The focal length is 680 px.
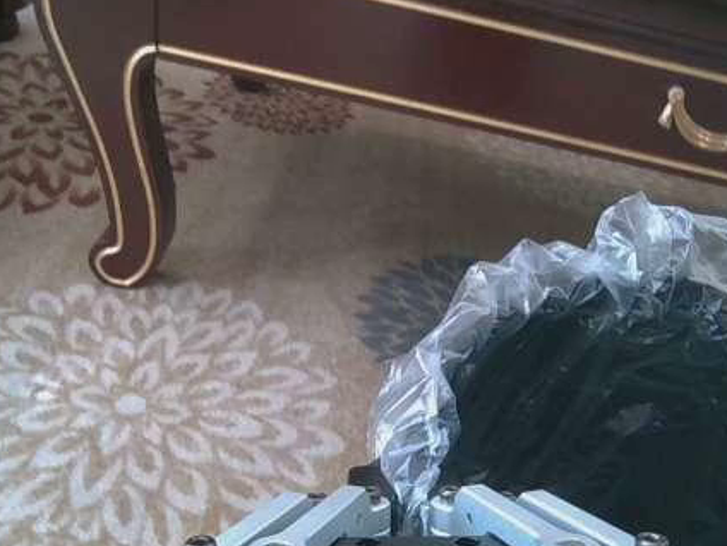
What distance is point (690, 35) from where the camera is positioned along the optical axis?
62.3cm

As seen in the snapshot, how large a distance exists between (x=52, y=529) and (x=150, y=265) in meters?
0.352

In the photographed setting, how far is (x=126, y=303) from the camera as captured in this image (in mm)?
842

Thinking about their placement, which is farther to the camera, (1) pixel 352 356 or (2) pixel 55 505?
(1) pixel 352 356

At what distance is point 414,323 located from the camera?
916 mm

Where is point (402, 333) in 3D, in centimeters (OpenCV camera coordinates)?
(5.1, 8.2, 89.3)

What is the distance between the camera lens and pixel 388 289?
966mm

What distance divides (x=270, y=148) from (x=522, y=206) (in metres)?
0.472

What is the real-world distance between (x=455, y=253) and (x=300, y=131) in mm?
431

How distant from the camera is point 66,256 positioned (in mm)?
891

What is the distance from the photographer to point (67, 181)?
1032mm

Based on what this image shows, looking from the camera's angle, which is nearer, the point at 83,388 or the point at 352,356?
the point at 83,388

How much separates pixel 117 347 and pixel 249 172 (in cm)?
46.6

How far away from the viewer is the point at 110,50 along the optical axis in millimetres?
689

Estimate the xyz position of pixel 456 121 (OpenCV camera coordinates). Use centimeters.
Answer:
(9.5, -15.3, 70.0)

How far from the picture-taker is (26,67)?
4.304 feet

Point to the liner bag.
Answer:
[537,291]

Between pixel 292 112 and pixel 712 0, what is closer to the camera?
pixel 712 0
